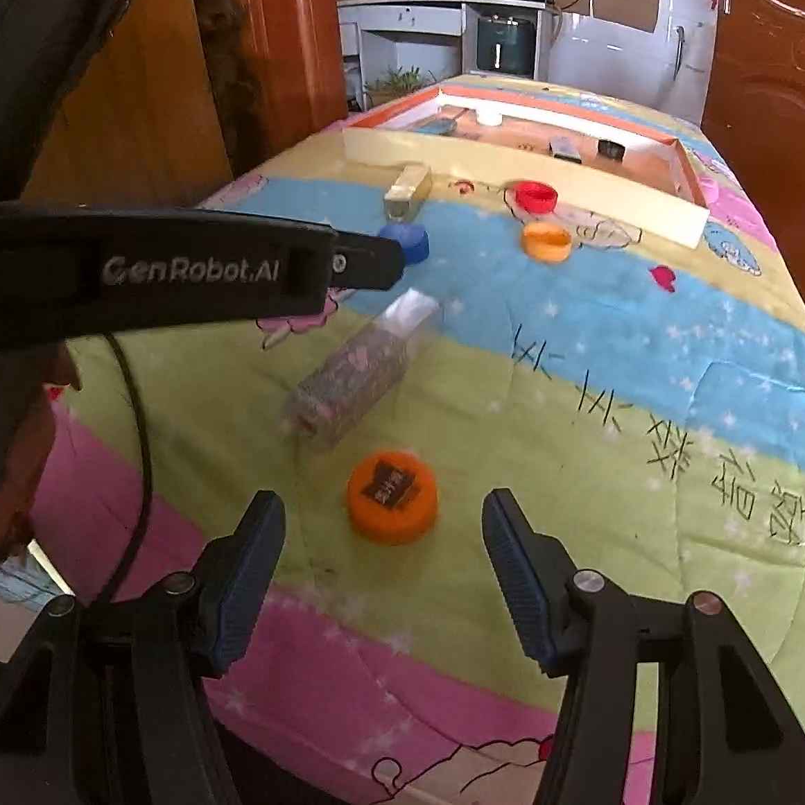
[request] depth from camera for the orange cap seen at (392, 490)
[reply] About 13.5 cm.
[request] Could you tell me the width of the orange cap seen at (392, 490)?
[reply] Roughly 2.9 cm.
